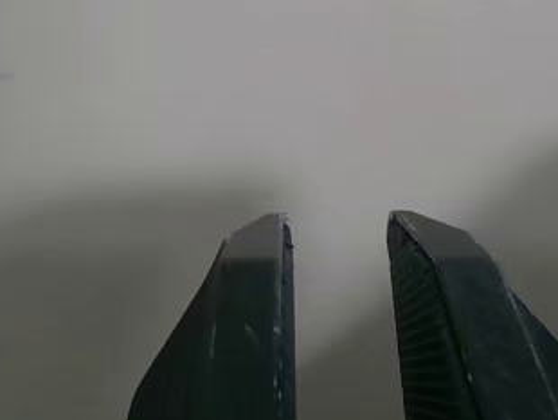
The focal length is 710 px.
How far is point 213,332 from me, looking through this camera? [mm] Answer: Point 213,332 is at a depth of 69 mm.
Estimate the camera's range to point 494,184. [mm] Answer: In this image, the depth of point 494,184 is roughly 133 mm.
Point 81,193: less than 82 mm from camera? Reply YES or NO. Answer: NO.
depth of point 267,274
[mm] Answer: The distance from the camera to point 267,274 is 76 mm.
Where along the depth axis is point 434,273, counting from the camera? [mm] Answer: The camera is separated from point 434,273 by 75 mm.
